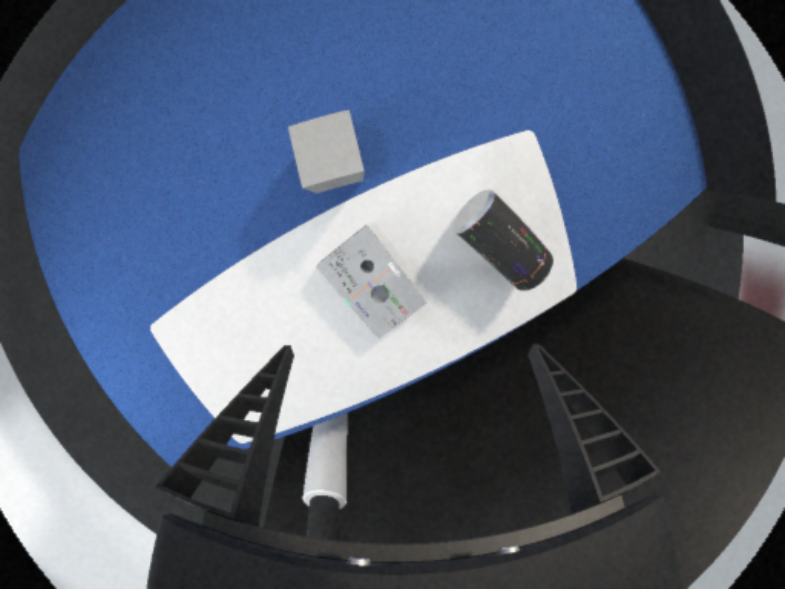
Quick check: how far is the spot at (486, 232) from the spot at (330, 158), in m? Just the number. 0.172
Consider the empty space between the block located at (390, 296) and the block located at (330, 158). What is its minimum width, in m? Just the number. 0.051
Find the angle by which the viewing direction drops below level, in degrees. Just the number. 71
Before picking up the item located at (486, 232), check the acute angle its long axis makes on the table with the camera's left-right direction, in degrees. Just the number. 38
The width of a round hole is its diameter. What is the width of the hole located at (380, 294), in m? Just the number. 0.021
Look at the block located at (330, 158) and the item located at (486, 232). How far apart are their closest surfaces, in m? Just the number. 0.115
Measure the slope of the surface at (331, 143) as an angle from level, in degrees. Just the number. 0
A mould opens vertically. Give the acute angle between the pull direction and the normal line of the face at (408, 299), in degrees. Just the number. 0
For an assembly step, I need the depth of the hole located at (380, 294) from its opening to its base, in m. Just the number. 0.011
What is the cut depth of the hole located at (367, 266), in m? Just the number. 0.020
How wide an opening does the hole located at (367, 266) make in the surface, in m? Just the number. 0.015
